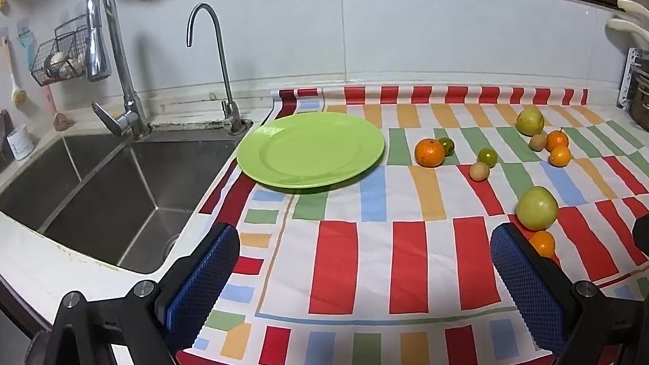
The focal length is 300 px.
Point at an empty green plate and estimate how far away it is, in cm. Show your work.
Position in the image: (311, 153)
Endpoints: (236, 158), (384, 142)
Apparent size = sqrt((384 - 236)^2 + (158 - 142)^2) = 149 px
Real size: about 22.0 cm
Depth = focal length * real size / apparent size = 300 * 22.0 / 149 = 44.3 cm
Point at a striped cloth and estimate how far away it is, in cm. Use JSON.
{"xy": [417, 247], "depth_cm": 29.3}
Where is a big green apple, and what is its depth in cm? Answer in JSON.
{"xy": [537, 208], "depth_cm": 28.1}
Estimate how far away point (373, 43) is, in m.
0.59
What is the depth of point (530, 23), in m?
0.55
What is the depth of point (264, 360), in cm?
18.5
